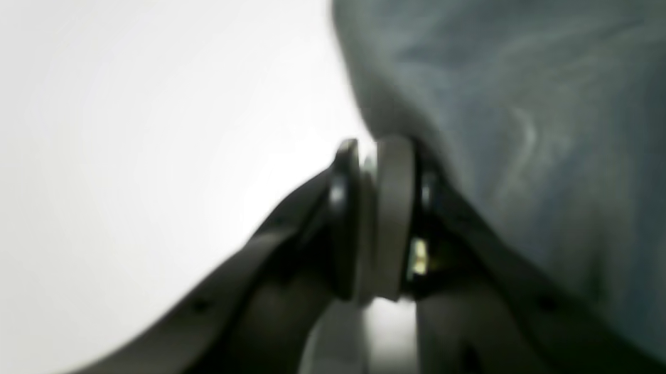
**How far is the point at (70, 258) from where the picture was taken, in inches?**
5.5in.

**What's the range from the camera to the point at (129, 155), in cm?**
14.6cm.

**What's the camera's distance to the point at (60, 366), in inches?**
5.2in.

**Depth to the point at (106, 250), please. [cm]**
13.9cm.

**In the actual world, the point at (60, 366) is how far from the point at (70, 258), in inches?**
1.3in.

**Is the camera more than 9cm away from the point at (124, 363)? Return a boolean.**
False

